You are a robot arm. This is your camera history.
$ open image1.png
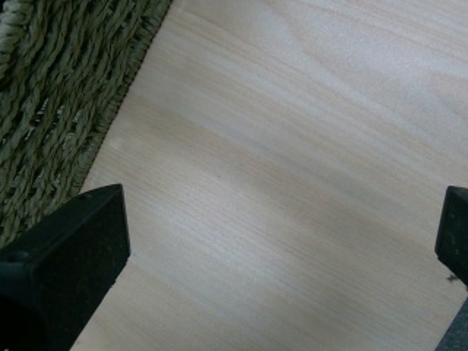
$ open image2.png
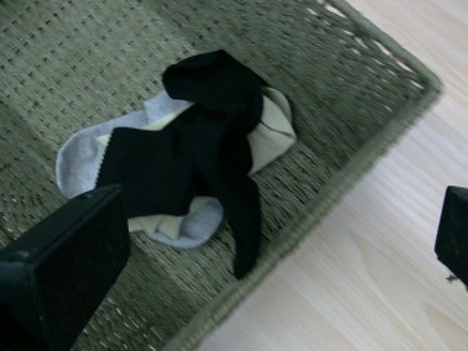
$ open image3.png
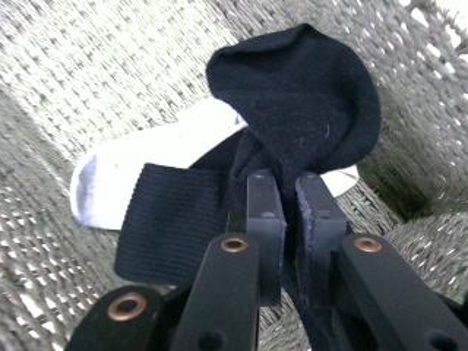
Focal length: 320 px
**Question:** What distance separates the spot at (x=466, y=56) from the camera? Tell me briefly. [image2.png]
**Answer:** Its depth is about 0.281 m.

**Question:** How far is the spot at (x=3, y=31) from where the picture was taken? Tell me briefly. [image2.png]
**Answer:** Somewhere near 0.335 m.

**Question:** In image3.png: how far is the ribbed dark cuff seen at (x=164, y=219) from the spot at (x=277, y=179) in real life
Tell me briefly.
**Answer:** About 0.107 m.

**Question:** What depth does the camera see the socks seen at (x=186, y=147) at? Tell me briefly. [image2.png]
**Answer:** Approximately 0.247 m.

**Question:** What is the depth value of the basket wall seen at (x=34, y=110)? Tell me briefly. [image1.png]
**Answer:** About 0.126 m from the camera.

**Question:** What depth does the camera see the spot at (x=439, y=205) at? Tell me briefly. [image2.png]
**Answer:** 0.266 m from the camera.

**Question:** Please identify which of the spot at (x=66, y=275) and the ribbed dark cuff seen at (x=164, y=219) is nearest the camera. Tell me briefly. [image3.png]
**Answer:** The ribbed dark cuff seen at (x=164, y=219) is nearer the lens.

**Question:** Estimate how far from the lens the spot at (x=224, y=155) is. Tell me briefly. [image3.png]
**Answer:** The spot at (x=224, y=155) sits about 0.209 m away.

